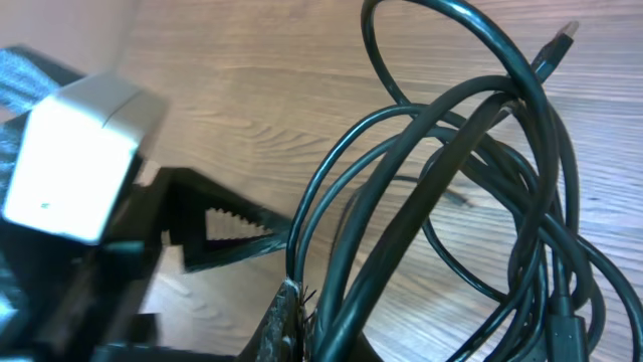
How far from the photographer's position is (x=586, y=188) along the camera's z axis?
0.951 feet

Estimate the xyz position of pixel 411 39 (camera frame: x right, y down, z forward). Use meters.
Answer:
(0.115, -0.172, 0.401)

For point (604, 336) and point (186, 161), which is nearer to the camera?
point (604, 336)

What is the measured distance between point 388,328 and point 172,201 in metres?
0.277

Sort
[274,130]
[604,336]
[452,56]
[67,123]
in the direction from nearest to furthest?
[67,123], [604,336], [452,56], [274,130]

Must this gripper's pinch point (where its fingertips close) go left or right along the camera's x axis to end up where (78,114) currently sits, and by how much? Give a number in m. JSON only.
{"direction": "left", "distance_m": 0.065}

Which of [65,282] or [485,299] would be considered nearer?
[65,282]

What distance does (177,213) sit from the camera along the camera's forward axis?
183 mm

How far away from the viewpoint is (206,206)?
0.595ft

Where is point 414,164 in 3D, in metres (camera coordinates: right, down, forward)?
(0.109, -0.017, 0.371)

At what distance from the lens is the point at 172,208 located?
180mm

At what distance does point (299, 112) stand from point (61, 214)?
384 millimetres

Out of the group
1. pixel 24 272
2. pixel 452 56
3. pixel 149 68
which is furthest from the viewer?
pixel 149 68

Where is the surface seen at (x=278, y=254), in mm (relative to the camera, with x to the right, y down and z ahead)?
(-53, 102, 439)

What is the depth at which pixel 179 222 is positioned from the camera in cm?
18.6

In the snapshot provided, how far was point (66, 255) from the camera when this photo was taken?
12.1 centimetres

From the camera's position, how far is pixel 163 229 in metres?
0.167

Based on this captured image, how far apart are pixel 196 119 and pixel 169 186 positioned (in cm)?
44.2

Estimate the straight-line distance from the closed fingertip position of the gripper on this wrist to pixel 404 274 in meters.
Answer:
0.284

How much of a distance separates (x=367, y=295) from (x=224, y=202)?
0.131m

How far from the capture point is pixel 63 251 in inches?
4.80

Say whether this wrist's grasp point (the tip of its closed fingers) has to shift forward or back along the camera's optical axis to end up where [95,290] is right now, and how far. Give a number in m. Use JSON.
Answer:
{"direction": "forward", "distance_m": 0.031}

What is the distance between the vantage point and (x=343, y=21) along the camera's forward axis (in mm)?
456

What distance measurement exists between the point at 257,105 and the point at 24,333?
0.439 meters

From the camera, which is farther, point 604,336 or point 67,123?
point 604,336

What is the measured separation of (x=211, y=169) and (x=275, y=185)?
5.40 inches

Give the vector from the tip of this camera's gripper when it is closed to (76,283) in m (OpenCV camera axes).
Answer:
(-0.087, 0.003, 0.022)
